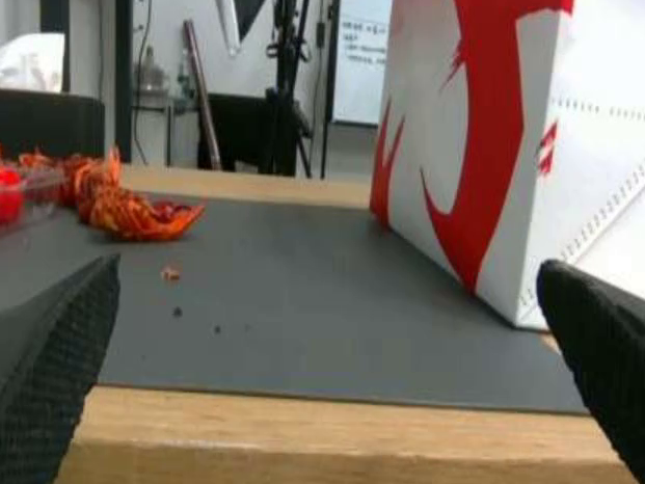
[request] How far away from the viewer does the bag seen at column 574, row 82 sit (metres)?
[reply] 0.275
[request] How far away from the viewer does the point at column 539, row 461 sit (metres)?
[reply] 0.176
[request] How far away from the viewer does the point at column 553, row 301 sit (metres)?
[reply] 0.120
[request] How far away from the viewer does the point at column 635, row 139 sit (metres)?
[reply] 0.288
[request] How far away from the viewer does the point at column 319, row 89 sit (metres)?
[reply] 2.659
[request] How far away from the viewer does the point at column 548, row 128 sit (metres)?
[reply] 0.275
